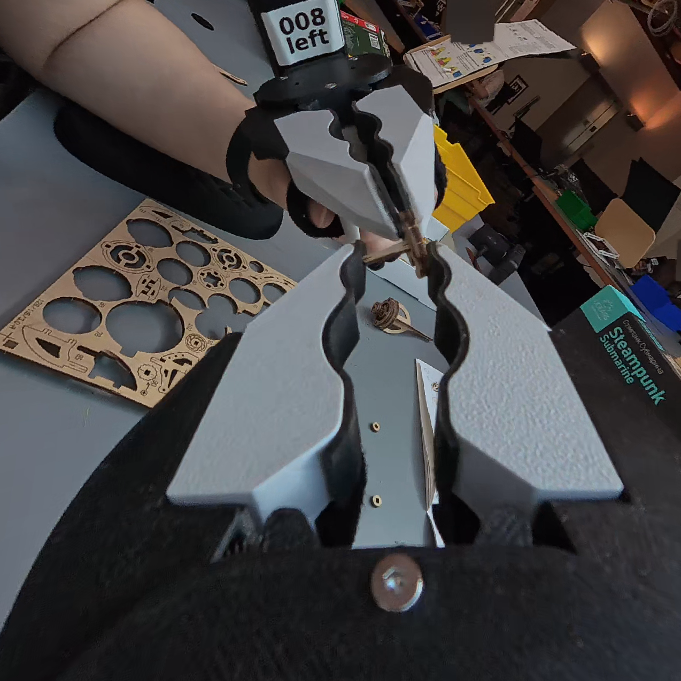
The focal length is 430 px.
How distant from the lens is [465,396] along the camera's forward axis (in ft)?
0.257

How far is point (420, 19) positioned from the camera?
417.9 cm

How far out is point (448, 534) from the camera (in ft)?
1.046

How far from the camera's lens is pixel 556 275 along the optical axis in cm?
248.6

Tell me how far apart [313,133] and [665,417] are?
369 millimetres

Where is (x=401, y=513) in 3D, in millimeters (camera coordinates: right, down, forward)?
(47, 118, 317)

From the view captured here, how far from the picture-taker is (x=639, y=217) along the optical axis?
6.103 ft

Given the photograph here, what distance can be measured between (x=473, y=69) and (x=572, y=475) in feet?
4.412

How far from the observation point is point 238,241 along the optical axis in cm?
38.7

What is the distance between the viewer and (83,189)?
322 millimetres

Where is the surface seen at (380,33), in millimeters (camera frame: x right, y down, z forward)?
(90, -667, 849)

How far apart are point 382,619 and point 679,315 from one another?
2.396m

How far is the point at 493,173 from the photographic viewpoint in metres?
3.373

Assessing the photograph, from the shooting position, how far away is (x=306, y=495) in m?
0.075

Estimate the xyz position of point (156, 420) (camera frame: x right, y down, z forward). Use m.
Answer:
(-0.030, 0.013, 0.083)

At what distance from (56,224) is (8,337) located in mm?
95

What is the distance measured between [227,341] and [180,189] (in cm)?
30.7

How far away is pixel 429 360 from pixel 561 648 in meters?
0.414
